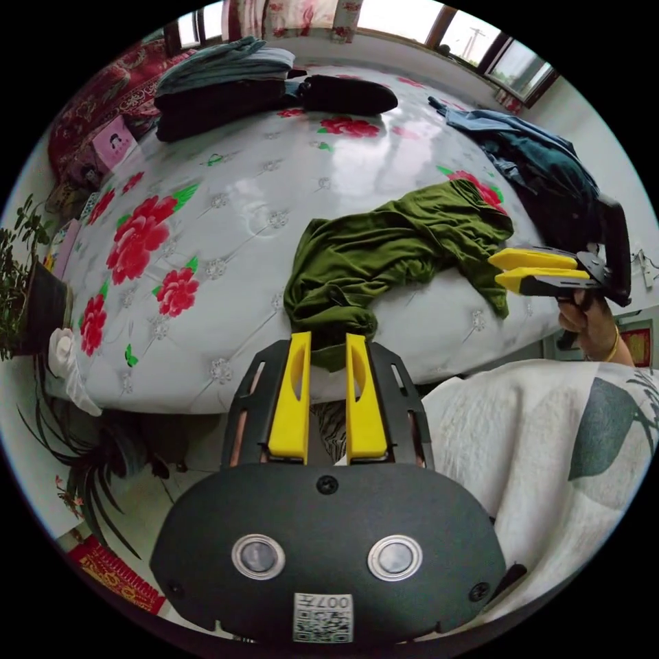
> If you measured from the camera, would the surface at (x=462, y=194) or the surface at (x=374, y=425) be closer?
surface at (x=374, y=425)
> Depth comparison between the surface at (x=413, y=357) and the surface at (x=311, y=504): which is farther?
surface at (x=413, y=357)
> How far is the surface at (x=458, y=292) from me, looking through this camera in centimeters? Digits only.
26.1
> From the camera's viewpoint, is the surface at (x=255, y=441) closer in than the surface at (x=476, y=271)? (yes/no)
Yes.
> For the log: distance between the surface at (x=458, y=292) and the surface at (x=413, y=357) in centimeters? Digits only.
13.2
